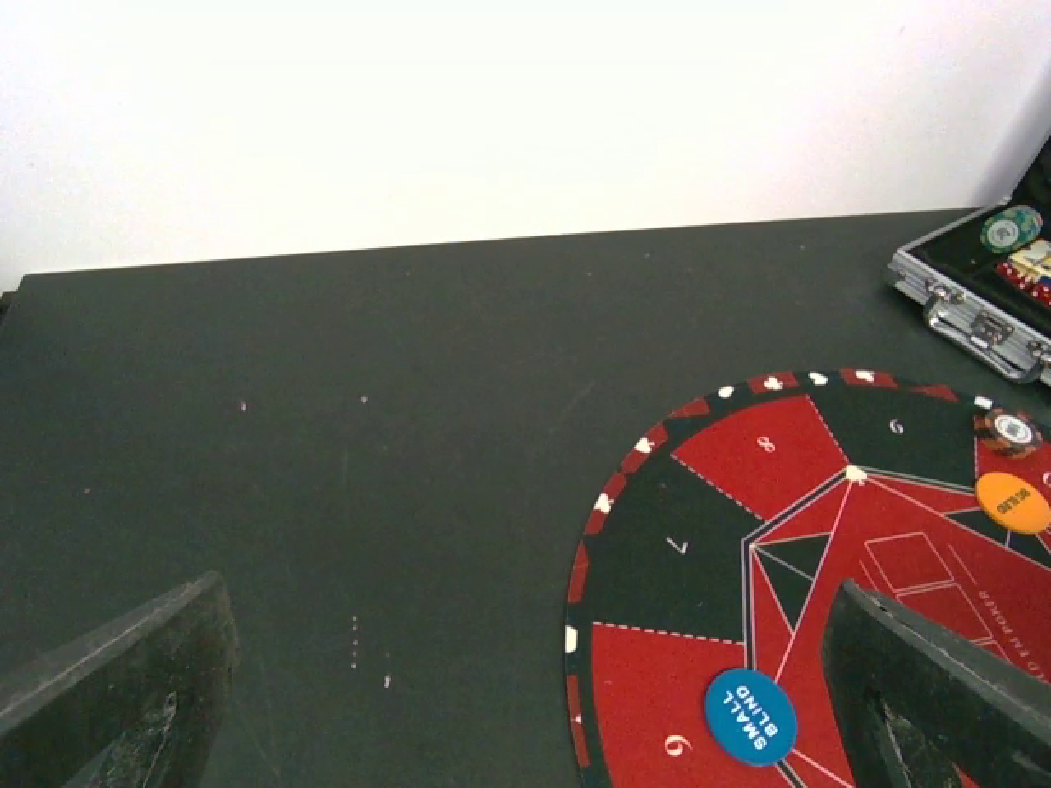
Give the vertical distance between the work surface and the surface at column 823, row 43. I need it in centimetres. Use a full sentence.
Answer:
Measured up from the work surface, the surface at column 823, row 43 is at 17.1 cm.
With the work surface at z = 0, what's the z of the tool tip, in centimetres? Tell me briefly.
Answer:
The fingertips are 26.7 cm off the work surface.
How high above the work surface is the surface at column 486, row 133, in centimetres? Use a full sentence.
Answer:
Measured up from the work surface, the surface at column 486, row 133 is at 10.3 cm.
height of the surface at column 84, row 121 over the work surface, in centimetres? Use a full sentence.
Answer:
Relative to the work surface, the height of the surface at column 84, row 121 is 12.5 cm.
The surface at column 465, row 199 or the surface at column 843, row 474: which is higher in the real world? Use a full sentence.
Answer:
The one that's higher is the surface at column 465, row 199.
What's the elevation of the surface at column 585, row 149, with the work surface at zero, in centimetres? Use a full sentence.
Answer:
The surface at column 585, row 149 is 8.4 cm above the work surface.
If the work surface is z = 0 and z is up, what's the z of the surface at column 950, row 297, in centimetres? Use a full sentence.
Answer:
Relative to the work surface, the height of the surface at column 950, row 297 is 3.1 cm.
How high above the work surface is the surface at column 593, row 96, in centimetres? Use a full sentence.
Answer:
Relative to the work surface, the height of the surface at column 593, row 96 is 13.0 cm.
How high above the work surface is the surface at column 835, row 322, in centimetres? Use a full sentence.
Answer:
Measured up from the work surface, the surface at column 835, row 322 is at 0.0 cm.
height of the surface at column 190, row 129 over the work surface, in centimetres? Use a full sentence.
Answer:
Relative to the work surface, the height of the surface at column 190, row 129 is 11.6 cm.
